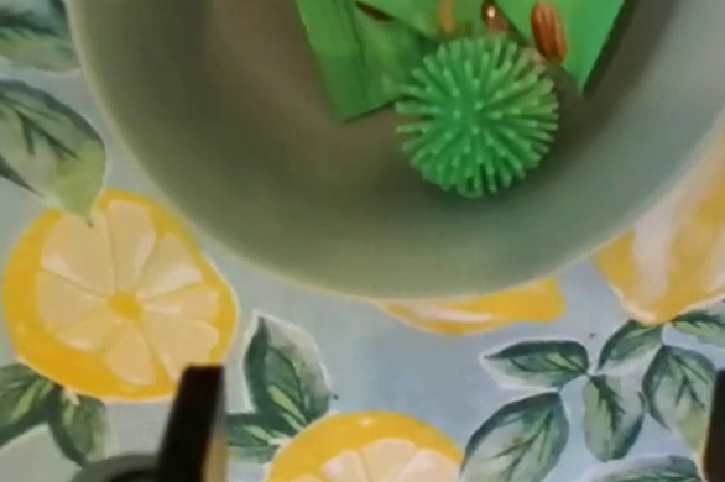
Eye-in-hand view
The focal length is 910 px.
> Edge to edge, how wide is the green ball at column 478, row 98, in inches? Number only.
1.5
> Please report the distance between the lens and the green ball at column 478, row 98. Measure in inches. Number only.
8.3
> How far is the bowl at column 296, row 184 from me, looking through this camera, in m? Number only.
0.234
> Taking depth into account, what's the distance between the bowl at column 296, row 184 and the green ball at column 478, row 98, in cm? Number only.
5.1
